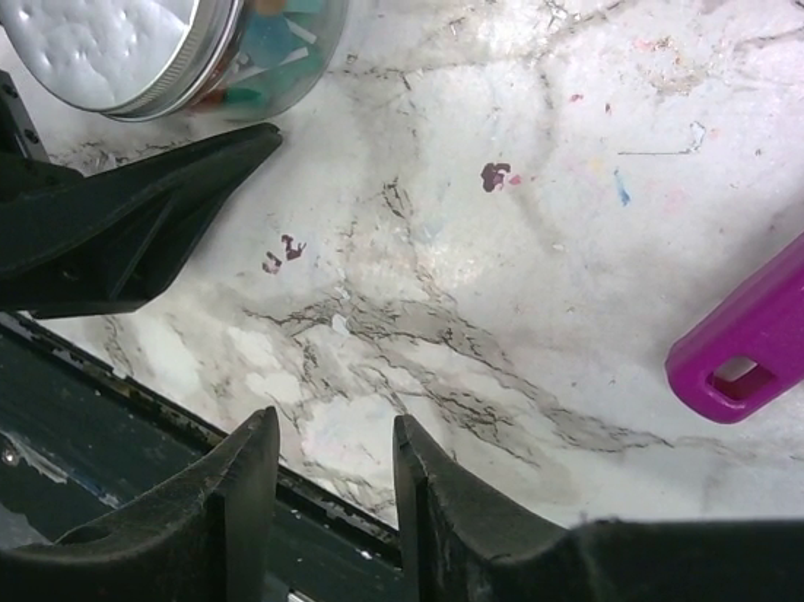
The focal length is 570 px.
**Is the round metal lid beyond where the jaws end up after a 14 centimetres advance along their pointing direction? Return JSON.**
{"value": false}

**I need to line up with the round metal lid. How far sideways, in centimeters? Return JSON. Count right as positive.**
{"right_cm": -5.6}

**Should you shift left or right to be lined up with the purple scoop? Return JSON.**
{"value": "right"}

